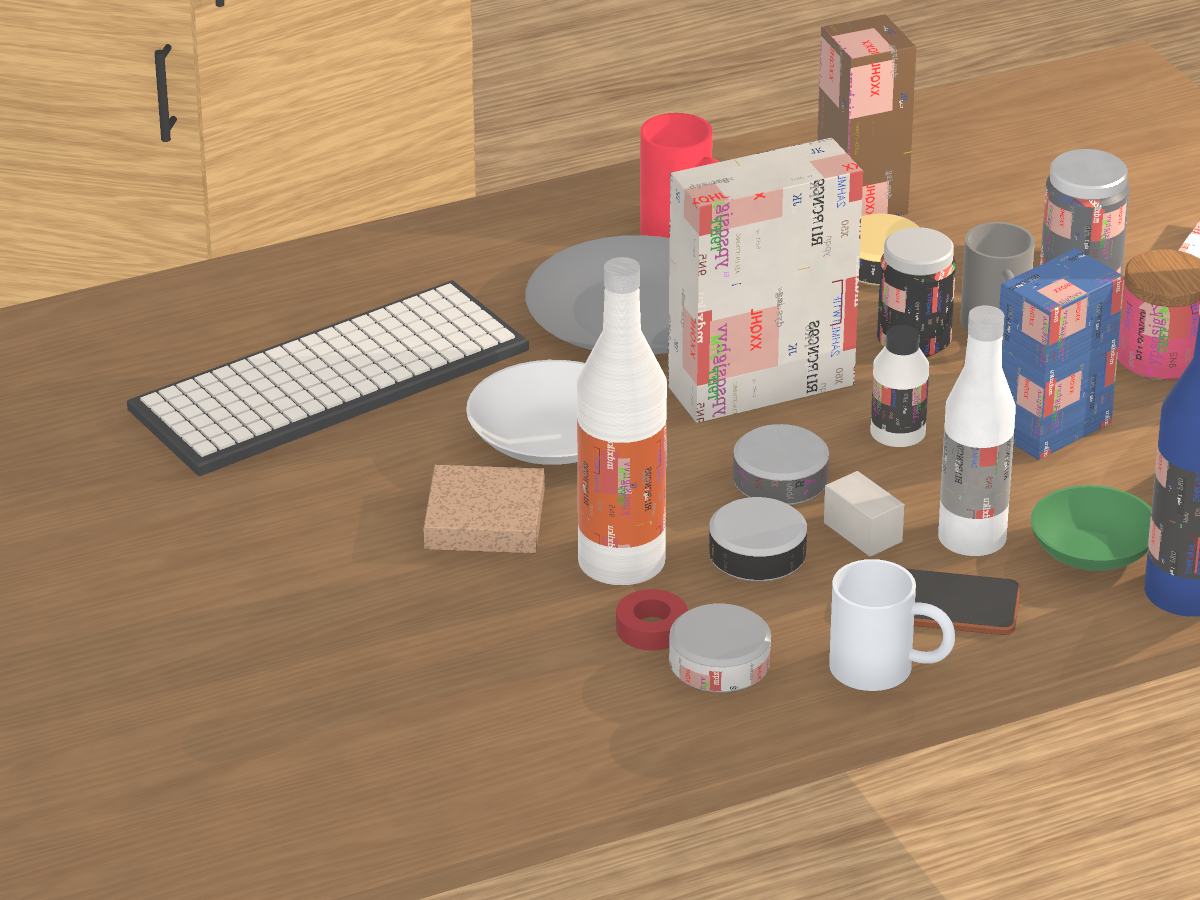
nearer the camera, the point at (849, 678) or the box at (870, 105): point at (849, 678)
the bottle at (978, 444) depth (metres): 3.35
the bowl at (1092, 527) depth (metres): 3.44
